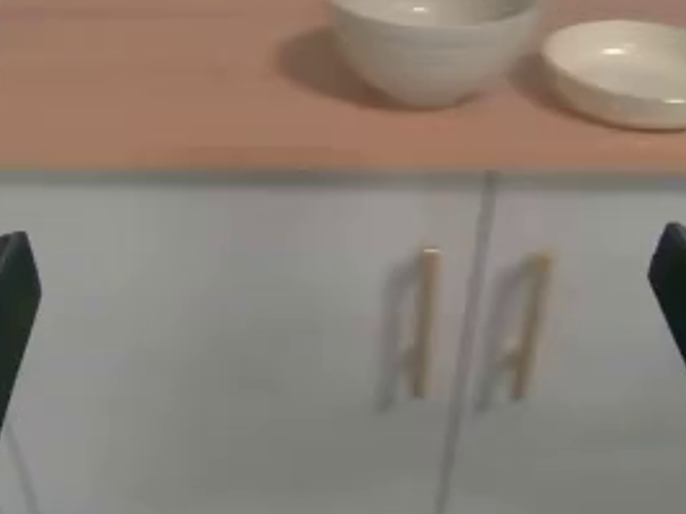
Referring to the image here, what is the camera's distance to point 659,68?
58.7 centimetres

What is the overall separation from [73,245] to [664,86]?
40.2 cm

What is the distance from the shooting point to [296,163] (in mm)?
484

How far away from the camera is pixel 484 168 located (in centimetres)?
48.5

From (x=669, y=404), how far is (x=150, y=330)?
36.4cm

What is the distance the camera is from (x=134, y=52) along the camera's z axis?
60.4 cm

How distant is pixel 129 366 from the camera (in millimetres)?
577

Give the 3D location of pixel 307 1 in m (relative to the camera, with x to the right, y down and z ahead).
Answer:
(-0.031, -0.212, 0.710)

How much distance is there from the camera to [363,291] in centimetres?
54.0

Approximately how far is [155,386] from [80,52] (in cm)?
24.8

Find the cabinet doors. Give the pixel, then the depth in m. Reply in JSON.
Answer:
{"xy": [456, 438], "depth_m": 0.616}

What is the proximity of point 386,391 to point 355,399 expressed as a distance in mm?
23

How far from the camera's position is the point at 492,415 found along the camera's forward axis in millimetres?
602

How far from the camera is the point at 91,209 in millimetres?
502

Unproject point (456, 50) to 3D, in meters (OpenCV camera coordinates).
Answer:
(0.067, -0.123, 0.513)
